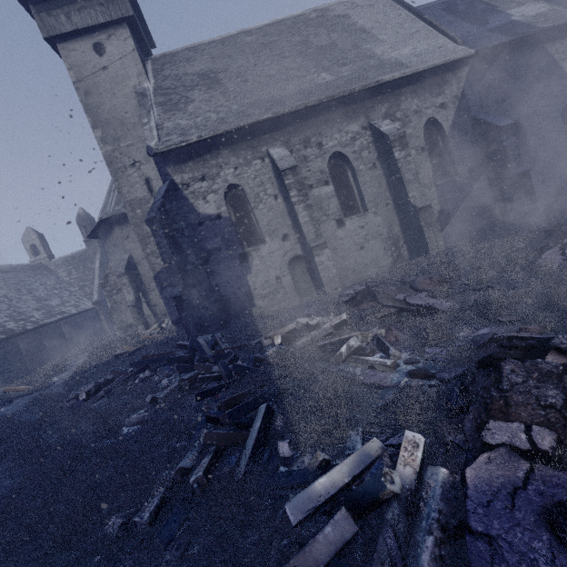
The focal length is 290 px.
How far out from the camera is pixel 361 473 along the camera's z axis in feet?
9.53

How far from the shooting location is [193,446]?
13.4ft

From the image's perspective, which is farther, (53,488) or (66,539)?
(53,488)

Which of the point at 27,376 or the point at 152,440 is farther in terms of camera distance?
the point at 27,376

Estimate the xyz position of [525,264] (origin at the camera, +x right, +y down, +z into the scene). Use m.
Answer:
(5.23, -0.41, 6.24)

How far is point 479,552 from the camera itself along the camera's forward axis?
1.86 m

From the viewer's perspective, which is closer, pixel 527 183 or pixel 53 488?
pixel 53 488

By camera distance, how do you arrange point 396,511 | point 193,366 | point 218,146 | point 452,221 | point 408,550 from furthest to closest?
1. point 452,221
2. point 218,146
3. point 193,366
4. point 396,511
5. point 408,550

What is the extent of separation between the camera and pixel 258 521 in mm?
2652

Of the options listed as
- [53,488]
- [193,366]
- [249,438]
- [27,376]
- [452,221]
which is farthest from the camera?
[27,376]

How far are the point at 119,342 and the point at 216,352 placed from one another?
502 inches

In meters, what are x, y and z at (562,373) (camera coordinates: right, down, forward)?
(2.52, 0.81, 2.62)

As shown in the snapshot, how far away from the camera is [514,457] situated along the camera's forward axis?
2.22 metres

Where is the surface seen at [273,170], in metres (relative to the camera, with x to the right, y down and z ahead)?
(-0.38, -4.43, 11.32)

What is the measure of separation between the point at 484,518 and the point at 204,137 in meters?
11.6

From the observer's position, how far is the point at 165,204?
10396 millimetres

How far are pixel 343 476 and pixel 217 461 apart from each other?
1.78m

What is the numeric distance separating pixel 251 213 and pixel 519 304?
30.2ft

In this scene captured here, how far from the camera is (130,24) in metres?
12.7

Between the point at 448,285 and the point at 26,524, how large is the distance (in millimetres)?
8725

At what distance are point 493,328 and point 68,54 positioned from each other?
59.3 feet

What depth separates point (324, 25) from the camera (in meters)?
13.9

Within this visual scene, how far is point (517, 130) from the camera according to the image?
1303 centimetres
